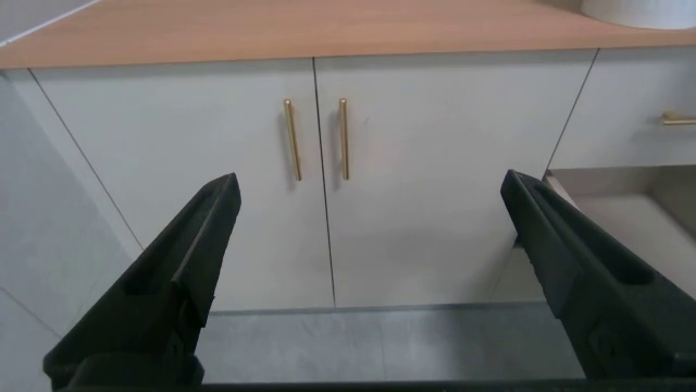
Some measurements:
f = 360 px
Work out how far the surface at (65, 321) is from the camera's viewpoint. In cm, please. 60.2 cm
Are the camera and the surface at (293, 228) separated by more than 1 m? no
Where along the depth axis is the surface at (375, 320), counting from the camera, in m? 1.041 m
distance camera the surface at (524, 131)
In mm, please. 587 mm
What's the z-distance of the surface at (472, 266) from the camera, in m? 0.843 m
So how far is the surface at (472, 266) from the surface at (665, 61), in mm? 522 mm
